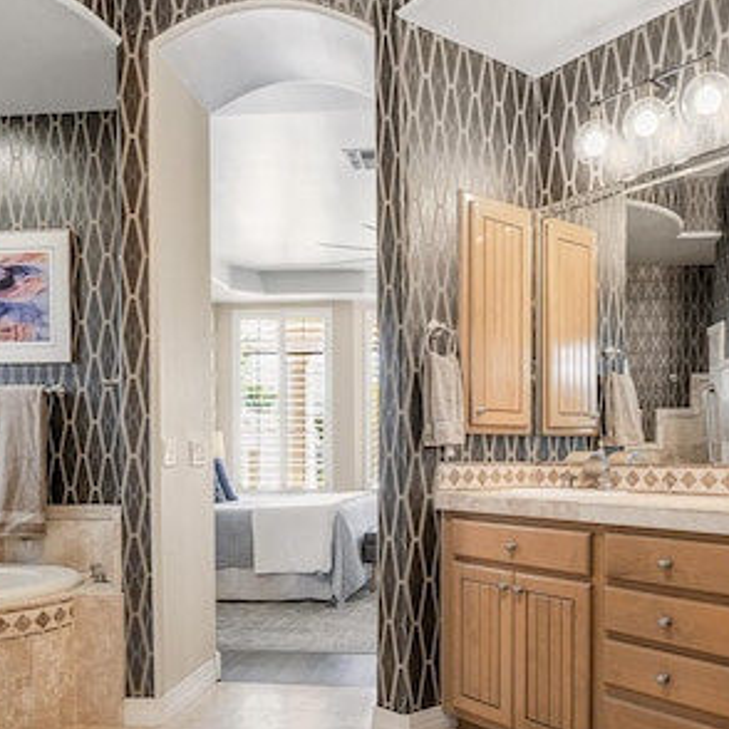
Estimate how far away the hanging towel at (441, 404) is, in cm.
284.0
